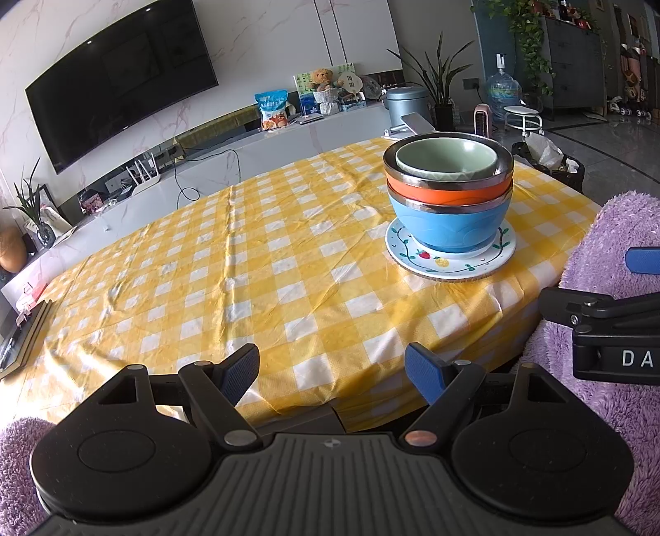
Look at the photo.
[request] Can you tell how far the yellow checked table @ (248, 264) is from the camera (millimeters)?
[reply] 401 millimeters.
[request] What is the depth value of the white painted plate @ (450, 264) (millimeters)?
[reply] 290 millimeters.
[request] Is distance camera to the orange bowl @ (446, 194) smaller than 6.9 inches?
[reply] Nope.
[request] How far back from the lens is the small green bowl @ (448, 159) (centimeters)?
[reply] 28.0 centimeters.
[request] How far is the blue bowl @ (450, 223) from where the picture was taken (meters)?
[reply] 0.246 meters.
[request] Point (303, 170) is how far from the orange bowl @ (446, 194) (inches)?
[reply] 18.2 inches.
